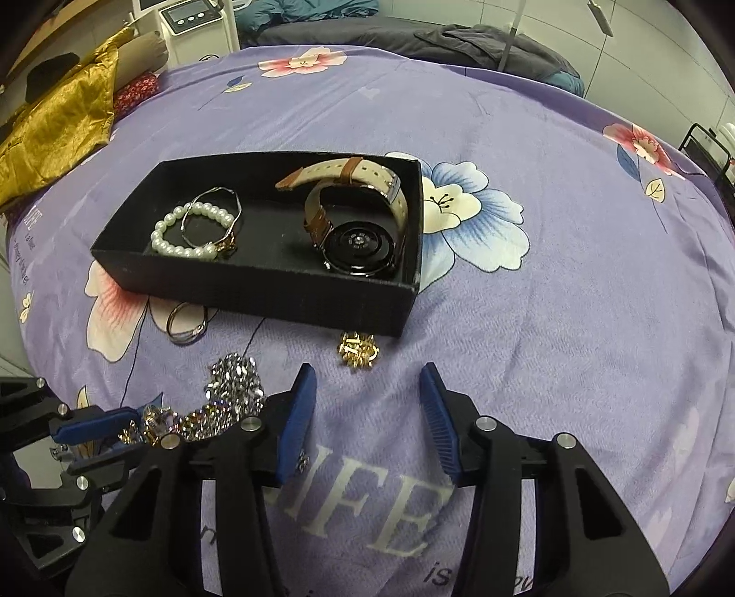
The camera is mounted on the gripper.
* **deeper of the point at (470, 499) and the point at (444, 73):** the point at (444, 73)
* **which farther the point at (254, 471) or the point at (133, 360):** the point at (133, 360)
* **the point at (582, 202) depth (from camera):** 18.7 cm
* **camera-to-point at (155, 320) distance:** 14.0 cm
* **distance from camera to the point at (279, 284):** 11.4 cm
